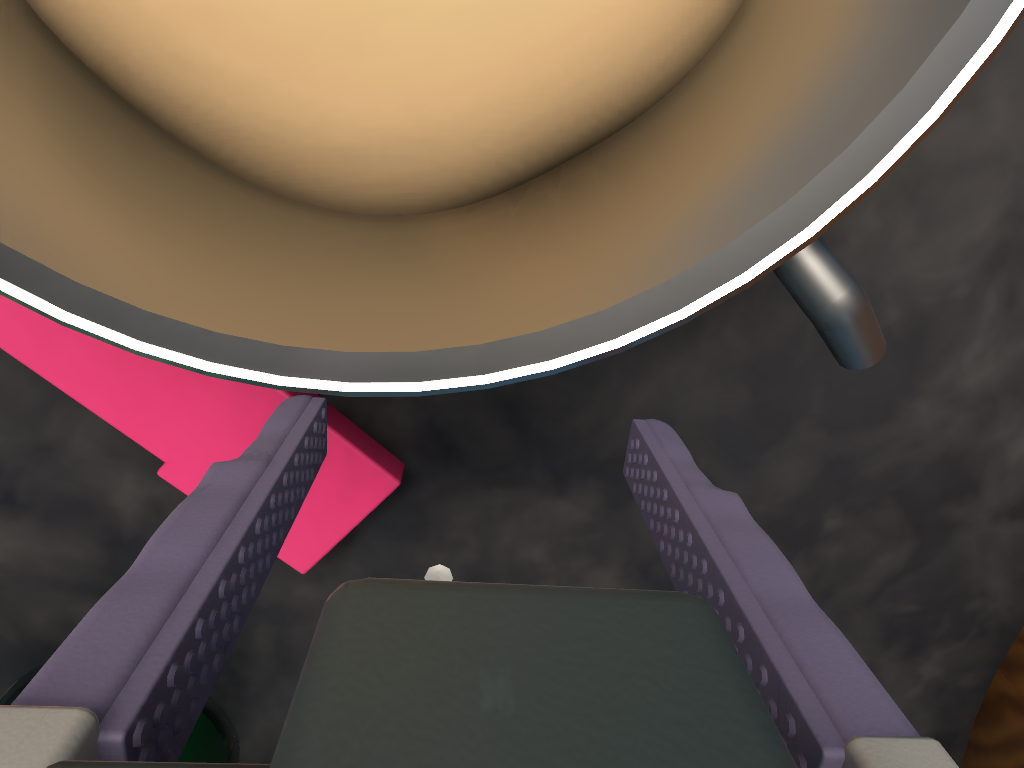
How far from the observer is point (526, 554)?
0.31m

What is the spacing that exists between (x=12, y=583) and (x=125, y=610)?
0.30 meters

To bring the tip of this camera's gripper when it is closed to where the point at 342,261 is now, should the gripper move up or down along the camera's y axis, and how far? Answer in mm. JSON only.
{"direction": "up", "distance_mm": 50}

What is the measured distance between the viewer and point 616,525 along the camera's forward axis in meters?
0.31

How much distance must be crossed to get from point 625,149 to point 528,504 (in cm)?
17.3

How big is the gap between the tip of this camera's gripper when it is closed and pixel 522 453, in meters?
0.12

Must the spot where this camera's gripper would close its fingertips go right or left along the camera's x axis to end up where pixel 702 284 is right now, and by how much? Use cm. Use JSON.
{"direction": "right", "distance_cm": 5.6}

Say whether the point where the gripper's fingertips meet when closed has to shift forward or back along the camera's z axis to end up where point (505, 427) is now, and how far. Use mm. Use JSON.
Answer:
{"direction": "forward", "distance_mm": 116}

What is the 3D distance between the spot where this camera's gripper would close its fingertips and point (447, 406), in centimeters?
11.3

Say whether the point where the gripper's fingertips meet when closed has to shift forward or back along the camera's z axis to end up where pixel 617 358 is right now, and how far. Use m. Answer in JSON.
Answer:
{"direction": "forward", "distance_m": 0.104}

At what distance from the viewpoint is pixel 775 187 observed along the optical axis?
15.0 cm

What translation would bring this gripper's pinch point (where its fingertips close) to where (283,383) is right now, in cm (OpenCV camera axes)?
(-5.0, -1.4, -1.0)

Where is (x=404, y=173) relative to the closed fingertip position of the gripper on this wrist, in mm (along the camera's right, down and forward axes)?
(-23, -76, 14)

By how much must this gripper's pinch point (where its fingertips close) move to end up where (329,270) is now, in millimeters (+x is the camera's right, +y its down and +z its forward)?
(-43, -46, 8)

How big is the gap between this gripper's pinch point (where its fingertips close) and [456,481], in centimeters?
13.1

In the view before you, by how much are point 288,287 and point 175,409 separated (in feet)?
0.40

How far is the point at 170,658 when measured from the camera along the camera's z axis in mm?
79

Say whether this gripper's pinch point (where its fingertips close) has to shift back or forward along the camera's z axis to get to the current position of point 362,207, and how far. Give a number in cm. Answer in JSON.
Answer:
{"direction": "forward", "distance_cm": 2.4}

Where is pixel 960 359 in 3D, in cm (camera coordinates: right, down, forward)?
(20.2, -1.1, 27.8)

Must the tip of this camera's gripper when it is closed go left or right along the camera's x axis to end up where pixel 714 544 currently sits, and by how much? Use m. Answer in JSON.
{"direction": "right", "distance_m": 0.046}
